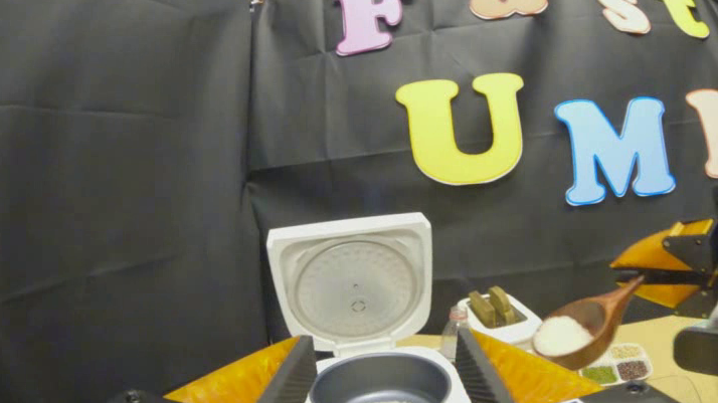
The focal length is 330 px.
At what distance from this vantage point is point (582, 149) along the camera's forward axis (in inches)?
27.50

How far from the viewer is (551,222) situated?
75.0 centimetres

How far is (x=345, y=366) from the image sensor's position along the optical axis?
1.570ft

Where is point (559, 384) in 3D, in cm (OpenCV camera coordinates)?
(6.8, 7.4, 7.8)

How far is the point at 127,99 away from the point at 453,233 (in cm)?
97.0

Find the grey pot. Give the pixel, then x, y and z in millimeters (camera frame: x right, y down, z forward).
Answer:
(380, 390), at (33, 400, 500)

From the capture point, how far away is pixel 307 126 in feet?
3.235

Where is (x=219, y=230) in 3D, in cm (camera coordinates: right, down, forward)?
(-41.6, 10.1, 89.2)

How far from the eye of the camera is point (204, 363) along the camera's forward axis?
0.735 metres

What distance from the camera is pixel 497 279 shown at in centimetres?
80.5

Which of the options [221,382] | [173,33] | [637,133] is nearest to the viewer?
[221,382]

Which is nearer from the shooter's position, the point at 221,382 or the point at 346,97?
the point at 221,382

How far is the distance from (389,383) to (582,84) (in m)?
0.974

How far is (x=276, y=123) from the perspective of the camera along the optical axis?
1017 millimetres

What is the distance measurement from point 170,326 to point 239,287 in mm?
282

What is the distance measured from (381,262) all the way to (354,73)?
71.6 centimetres

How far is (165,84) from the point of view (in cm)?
73.7

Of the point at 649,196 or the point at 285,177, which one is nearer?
the point at 649,196

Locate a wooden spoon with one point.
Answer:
(591, 320)
